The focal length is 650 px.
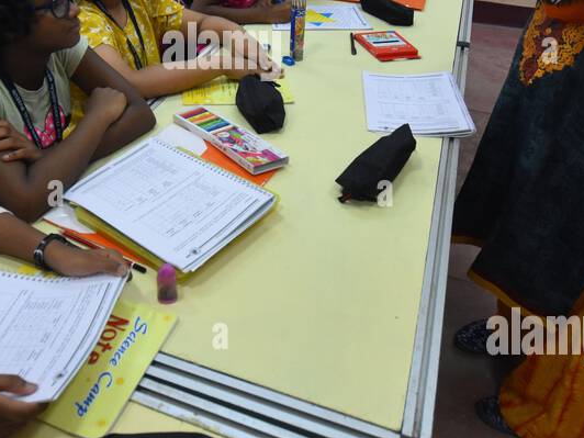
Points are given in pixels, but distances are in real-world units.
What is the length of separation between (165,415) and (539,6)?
1199 mm

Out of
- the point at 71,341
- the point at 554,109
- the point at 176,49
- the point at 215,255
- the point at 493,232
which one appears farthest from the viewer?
the point at 176,49

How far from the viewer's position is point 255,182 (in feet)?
4.42

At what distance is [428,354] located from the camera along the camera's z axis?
1006mm

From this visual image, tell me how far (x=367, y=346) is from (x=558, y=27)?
86cm

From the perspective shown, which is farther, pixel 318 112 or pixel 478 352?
pixel 478 352

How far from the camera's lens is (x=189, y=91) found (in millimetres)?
1707

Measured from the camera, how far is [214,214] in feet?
3.89

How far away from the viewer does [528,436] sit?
6.09ft

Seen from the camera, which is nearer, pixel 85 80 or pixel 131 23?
pixel 85 80

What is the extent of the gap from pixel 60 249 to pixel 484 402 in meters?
1.32

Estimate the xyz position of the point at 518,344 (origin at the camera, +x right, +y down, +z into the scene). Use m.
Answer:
(0.57, 0.30, 1.86)

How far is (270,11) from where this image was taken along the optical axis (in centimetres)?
228

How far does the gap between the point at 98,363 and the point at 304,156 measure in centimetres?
70

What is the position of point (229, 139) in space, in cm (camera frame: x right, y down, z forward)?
(-14, -18, 144)

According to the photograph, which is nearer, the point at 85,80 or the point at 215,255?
the point at 215,255

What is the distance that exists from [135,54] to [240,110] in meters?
0.46

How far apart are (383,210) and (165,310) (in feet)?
1.60

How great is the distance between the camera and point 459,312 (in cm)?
225

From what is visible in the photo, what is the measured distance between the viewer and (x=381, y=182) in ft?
4.30

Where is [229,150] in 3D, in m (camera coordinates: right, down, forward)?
(-0.14, -0.15, 1.40)

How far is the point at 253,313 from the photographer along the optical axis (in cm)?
104

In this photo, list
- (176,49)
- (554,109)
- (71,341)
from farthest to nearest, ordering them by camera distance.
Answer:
1. (176,49)
2. (554,109)
3. (71,341)
